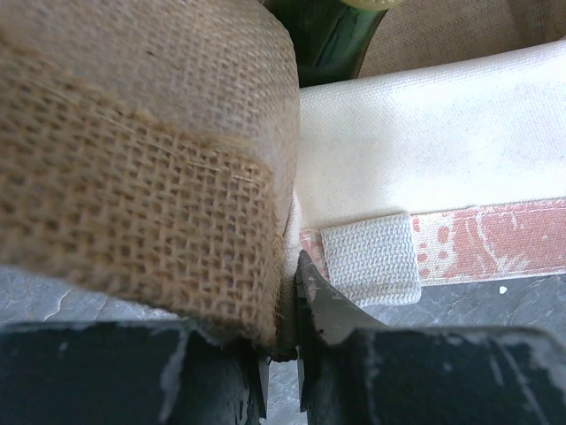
**The surface at x=310, y=101 is less than 60mm from camera, true?**
No.

**The surface at x=528, y=224 is less than 67mm from camera, true?**
No.

**The surface at x=376, y=91 is less than 60mm from camera, true?**
No.

**The surface at x=402, y=193 is less than 60mm from camera, true?**
No.

